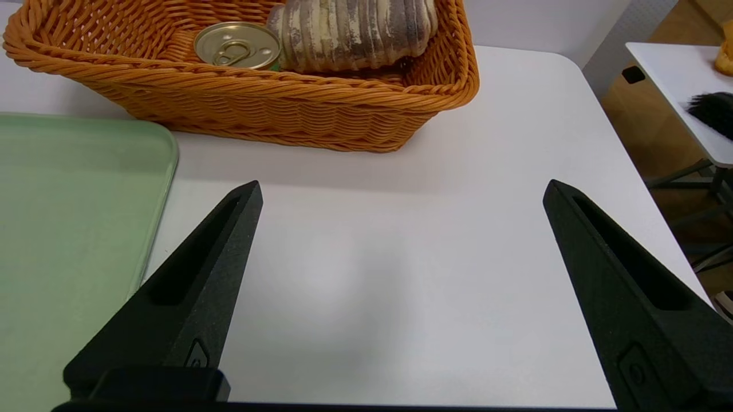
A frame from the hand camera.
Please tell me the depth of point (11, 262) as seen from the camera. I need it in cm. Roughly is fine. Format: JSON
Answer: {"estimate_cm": 23}
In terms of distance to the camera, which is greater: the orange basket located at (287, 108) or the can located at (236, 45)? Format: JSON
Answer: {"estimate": "can"}
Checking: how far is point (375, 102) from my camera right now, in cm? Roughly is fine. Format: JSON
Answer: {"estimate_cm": 23}
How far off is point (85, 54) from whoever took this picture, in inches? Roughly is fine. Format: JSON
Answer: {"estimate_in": 9}
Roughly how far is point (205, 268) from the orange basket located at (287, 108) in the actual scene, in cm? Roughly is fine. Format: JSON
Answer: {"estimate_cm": 19}
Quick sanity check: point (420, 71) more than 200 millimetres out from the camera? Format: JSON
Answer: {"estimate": true}
